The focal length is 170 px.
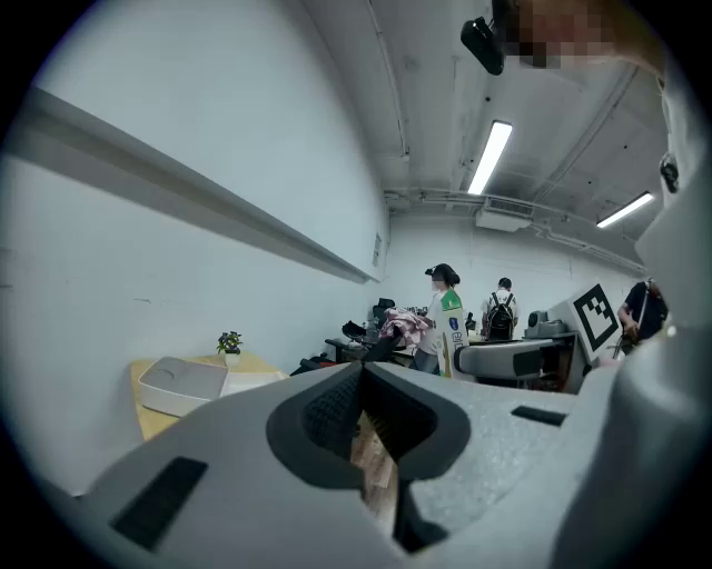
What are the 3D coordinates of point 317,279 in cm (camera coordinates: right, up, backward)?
(-37.3, 2.7, -153.7)

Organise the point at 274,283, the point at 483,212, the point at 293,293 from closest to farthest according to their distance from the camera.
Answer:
the point at 274,283, the point at 293,293, the point at 483,212

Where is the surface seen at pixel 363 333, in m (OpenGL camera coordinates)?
(0.061, -0.566, -1.789)

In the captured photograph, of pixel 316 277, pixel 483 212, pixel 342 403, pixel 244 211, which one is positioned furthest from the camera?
pixel 483 212

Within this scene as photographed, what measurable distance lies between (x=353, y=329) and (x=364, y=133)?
7.943 ft

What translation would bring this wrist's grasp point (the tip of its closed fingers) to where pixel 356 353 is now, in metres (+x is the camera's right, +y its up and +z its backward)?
(-0.023, -0.908, -2.034)

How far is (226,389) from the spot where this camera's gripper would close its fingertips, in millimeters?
647

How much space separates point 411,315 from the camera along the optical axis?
3.651 ft

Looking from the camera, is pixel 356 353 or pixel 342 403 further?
pixel 356 353

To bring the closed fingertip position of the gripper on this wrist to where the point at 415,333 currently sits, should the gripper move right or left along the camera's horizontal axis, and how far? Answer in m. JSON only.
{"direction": "right", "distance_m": 0.381}

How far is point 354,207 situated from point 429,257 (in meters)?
2.17

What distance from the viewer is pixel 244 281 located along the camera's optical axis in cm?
83.4

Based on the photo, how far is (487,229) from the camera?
2.98 meters

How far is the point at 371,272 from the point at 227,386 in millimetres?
2348

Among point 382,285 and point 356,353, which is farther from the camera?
point 382,285

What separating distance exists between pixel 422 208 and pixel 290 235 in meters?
3.29

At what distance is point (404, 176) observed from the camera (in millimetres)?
2464

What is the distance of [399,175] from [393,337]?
258.0 cm

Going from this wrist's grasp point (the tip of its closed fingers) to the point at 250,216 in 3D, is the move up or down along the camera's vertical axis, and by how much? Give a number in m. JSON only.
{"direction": "up", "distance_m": 0.420}

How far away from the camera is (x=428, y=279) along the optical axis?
322.3 centimetres

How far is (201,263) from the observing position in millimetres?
602

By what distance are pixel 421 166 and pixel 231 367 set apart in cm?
322.6

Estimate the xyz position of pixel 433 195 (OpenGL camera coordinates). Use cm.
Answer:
(142.8, 165.5, -281.0)

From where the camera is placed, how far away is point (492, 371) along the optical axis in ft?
0.34

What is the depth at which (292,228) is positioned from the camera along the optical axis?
94.2 centimetres

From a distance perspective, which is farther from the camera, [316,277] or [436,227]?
[436,227]

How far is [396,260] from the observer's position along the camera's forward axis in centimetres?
346.3
